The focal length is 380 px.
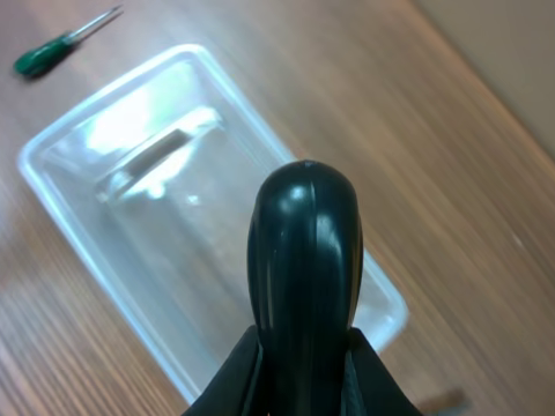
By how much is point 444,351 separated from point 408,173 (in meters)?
0.20

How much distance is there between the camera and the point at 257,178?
0.42 m

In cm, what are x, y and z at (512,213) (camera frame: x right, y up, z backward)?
(27.6, -0.6, -41.8)

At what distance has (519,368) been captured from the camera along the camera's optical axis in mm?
389

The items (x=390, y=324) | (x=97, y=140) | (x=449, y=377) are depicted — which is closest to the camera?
(x=390, y=324)

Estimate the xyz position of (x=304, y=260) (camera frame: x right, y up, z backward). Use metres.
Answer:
(0.005, -0.010, -0.071)

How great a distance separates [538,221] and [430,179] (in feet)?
0.45

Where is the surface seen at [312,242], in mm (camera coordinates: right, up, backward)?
(7, -6, -71)

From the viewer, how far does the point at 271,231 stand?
74 mm

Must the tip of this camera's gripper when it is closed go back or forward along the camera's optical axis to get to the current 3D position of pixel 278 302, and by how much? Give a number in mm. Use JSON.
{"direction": "back", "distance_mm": 21}

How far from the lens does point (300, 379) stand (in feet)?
0.25

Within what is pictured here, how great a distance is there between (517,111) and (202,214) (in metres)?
0.39

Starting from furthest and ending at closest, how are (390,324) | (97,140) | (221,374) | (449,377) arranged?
(97,140), (449,377), (390,324), (221,374)

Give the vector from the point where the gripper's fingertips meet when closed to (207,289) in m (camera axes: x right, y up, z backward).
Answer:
(-0.080, -0.052, -0.308)

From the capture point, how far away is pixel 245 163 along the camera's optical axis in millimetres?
425

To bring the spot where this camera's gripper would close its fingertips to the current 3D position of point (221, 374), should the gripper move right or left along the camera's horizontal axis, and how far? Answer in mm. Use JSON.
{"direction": "left", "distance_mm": 17}

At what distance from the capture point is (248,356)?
7.5cm

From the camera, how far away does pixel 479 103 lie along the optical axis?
441 mm

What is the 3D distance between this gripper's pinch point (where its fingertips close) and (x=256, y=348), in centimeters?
1.9

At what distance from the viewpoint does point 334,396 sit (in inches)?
3.14

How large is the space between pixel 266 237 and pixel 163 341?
36.3 centimetres

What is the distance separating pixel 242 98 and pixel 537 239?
0.38 metres

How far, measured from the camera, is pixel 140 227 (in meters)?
0.41

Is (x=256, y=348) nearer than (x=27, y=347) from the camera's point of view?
Yes

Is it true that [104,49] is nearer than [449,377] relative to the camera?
No

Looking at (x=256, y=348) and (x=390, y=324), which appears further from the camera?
(x=390, y=324)

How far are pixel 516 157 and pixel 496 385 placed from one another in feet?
0.86
